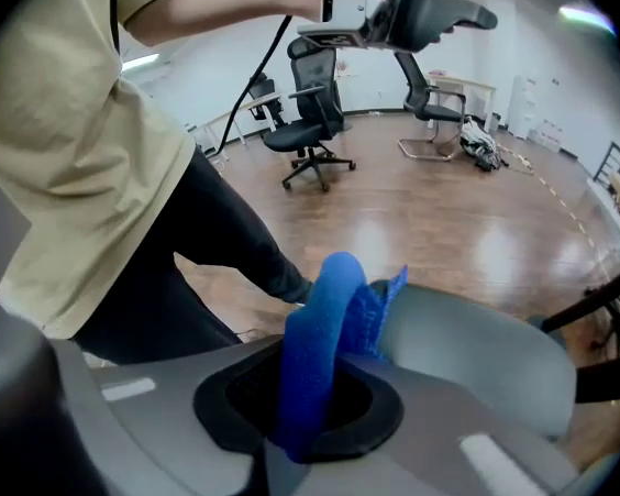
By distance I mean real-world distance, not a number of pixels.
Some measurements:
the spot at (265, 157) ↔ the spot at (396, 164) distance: 1.6 m
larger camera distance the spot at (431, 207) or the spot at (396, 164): the spot at (396, 164)
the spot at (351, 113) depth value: 2.6 m
